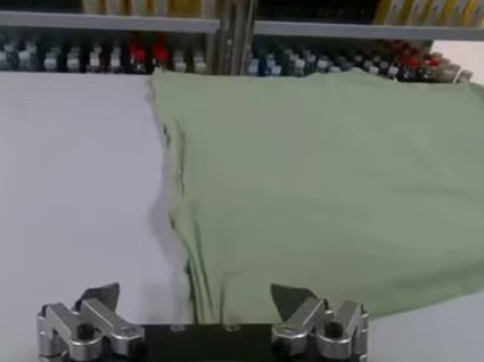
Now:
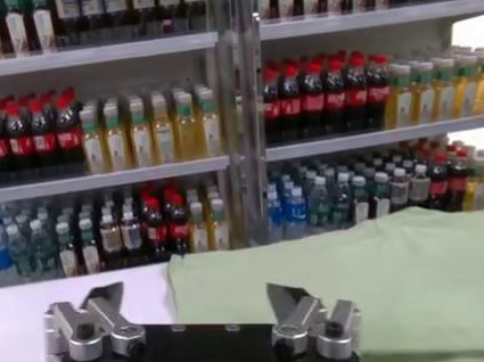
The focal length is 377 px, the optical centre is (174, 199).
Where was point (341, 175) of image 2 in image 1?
[320, 62]
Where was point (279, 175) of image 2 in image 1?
[264, 54]
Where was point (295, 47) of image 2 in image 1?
out of view
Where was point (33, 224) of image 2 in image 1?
[22, 55]
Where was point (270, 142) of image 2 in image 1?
[261, 15]
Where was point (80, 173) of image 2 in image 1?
[73, 10]
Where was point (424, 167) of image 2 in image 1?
[397, 70]
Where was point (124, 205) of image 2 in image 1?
[112, 53]
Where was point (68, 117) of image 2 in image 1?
out of view
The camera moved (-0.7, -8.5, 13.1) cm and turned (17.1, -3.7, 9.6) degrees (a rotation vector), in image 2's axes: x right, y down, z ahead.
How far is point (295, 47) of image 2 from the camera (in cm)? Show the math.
Same point in image 1: out of view, so can't triangulate
Depth by eye ≈ 138.1 cm
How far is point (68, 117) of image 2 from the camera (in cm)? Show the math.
Same point in image 1: out of view, so can't triangulate
Depth by eye ≈ 109.2 cm
